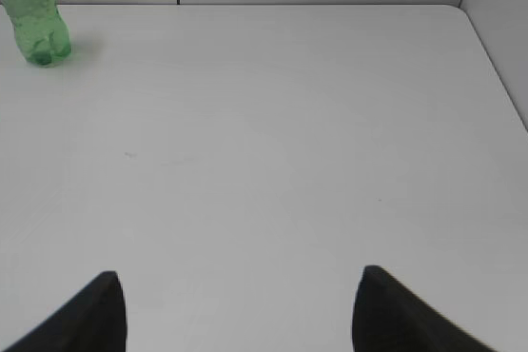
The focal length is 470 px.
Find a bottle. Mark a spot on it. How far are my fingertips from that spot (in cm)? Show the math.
Where the fingertips would meet: pixel (242, 309), depth ≈ 12.1 cm
Bottle: pixel (40, 29), depth ≈ 51.5 cm
Ahead = object depth - fingertip depth = 51.5 - 12.1 = 39.4 cm
Right of the fingertips ≈ -22.4 cm
Down from the fingertips ≈ -22.5 cm
Straight-line distance = √(ahead² + right² + down²) = √(39.4² + (-22.4)² + (-22.5)²) = 50.6 cm
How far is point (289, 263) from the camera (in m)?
0.389
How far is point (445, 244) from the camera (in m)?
0.399
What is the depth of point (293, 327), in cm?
35.6
